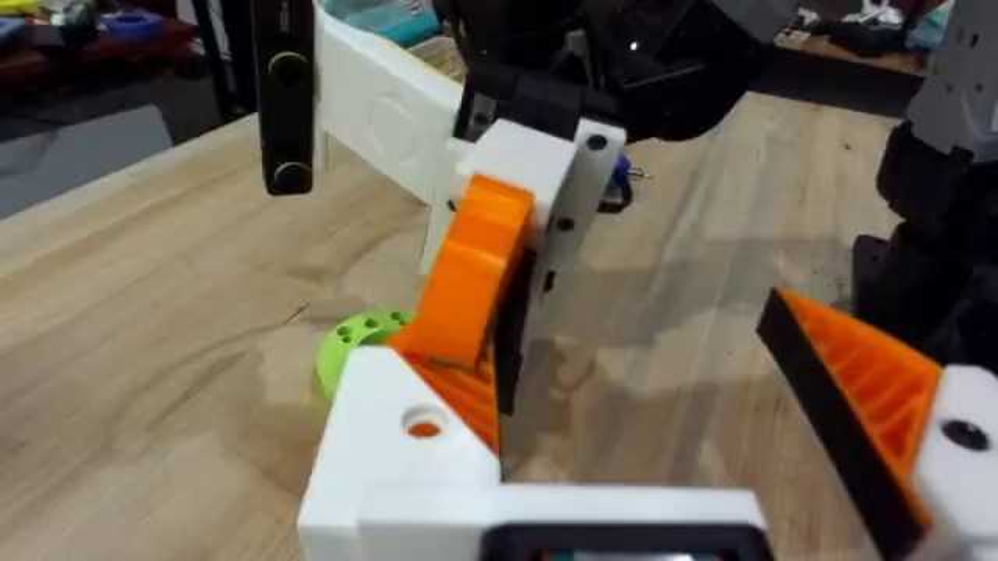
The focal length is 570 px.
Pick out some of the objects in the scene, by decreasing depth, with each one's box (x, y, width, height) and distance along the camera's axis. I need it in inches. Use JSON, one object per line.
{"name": "blue tape roll", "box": [103, 11, 59, 28], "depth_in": 55.1}
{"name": "green plastic ring", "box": [315, 310, 98, 92], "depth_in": 15.3}

